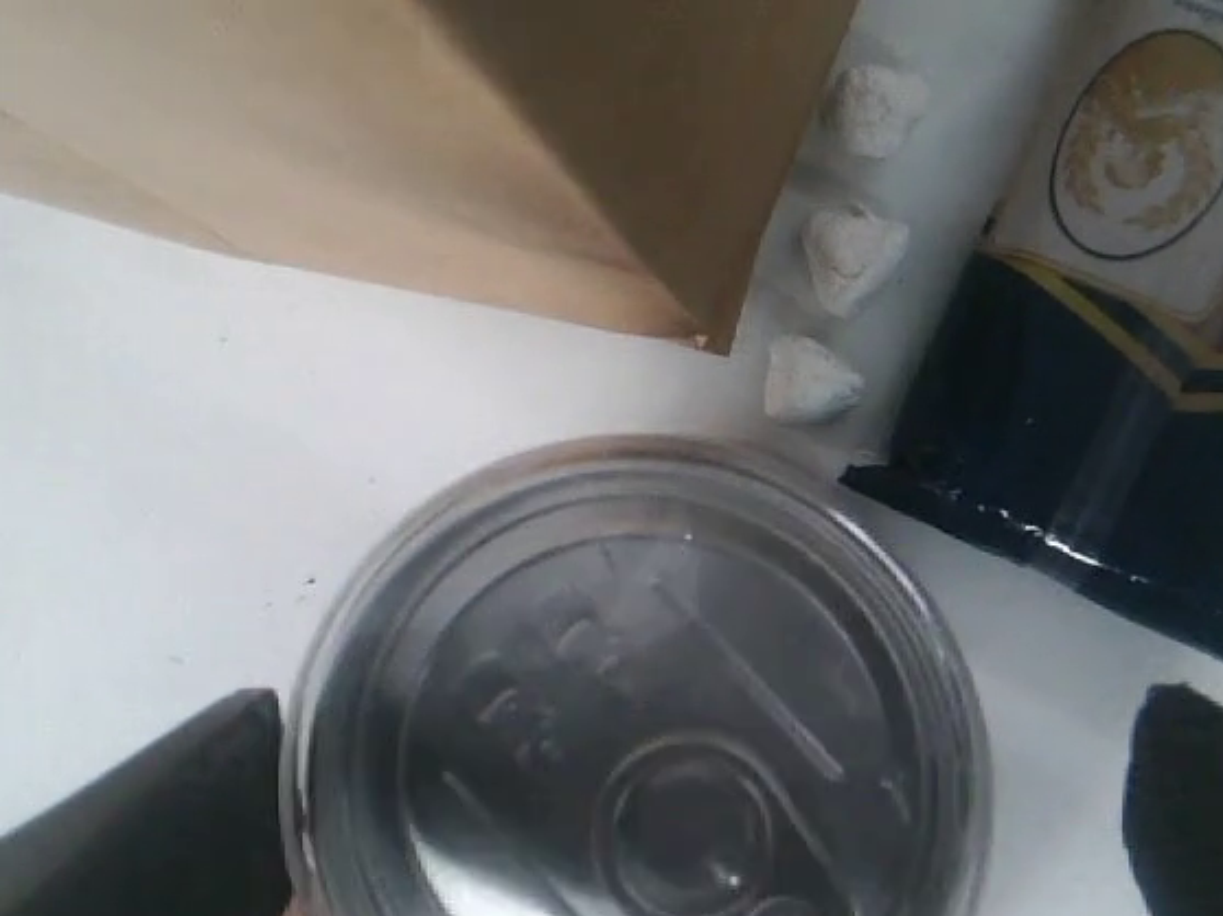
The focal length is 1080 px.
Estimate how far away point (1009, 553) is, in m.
0.209
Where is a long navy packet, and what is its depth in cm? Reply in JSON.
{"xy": [1118, 439], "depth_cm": 20.2}
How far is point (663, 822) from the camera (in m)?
0.118
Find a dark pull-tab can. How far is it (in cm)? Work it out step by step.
Pixel: (634, 768)
Edge pixels: (283, 743), (987, 743)
Span in the image = 987 - 283 = 704 px
Physical span: about 7.5 cm
Depth = focal length * physical span / span in the image = 1080 * 7.5 / 704 = 11.5 cm
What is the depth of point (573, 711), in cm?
11.8
